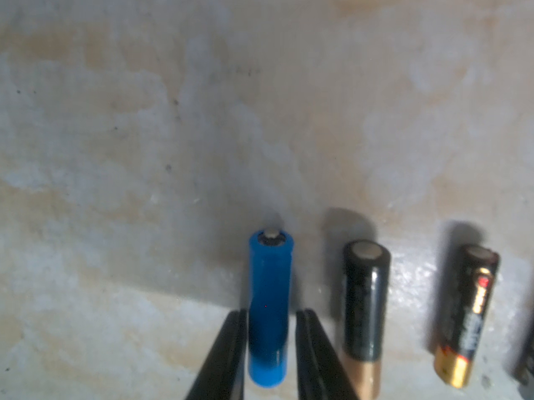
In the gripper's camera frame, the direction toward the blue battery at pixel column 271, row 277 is up.
